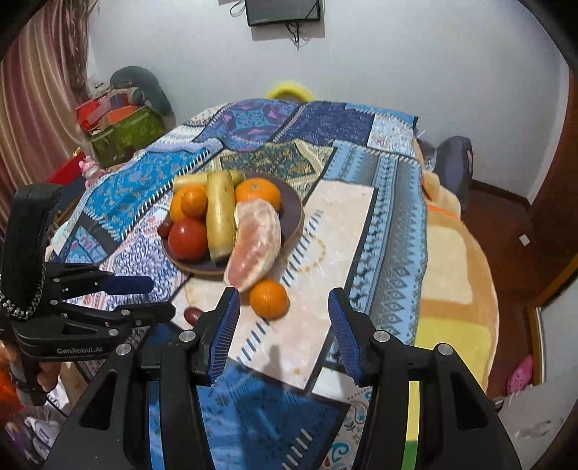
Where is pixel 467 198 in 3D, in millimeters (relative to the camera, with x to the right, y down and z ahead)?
(1113, -246, 977)

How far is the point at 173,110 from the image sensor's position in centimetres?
132.7

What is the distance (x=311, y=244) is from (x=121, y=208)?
1.152ft

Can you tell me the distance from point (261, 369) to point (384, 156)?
0.42 meters

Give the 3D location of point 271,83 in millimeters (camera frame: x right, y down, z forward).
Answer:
(-63, -930, 1102)

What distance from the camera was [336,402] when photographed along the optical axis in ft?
0.50

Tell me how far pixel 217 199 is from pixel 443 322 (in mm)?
285

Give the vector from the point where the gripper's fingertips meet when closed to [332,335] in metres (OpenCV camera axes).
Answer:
(0.047, 0.054, 0.065)

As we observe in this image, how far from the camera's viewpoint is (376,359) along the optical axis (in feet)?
0.22

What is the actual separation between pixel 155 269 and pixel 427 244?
352 millimetres

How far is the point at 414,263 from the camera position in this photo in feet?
0.74

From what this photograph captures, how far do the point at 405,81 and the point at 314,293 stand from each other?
4.309 feet

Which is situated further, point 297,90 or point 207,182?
point 297,90

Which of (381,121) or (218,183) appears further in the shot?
(381,121)

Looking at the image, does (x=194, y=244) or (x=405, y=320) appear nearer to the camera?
(x=405, y=320)

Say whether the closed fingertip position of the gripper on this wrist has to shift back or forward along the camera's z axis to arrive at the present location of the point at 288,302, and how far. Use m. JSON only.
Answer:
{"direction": "forward", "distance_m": 0.095}

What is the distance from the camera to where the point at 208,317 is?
0.09 meters

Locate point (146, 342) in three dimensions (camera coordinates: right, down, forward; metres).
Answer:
(-0.146, 0.110, 0.189)

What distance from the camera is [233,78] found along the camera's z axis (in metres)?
1.10

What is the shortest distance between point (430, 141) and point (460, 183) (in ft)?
1.14

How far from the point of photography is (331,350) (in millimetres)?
185

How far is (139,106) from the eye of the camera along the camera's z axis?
45.26 inches

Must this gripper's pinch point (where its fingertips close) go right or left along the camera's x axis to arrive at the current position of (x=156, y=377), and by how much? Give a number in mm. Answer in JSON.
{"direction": "left", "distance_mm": 48}

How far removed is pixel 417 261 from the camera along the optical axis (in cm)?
22.3

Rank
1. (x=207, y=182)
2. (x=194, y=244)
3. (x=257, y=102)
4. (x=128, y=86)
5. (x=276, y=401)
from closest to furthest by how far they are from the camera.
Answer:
(x=276, y=401)
(x=194, y=244)
(x=207, y=182)
(x=257, y=102)
(x=128, y=86)

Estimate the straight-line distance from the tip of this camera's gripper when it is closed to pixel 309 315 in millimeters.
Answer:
95

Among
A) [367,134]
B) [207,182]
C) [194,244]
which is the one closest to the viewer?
[194,244]
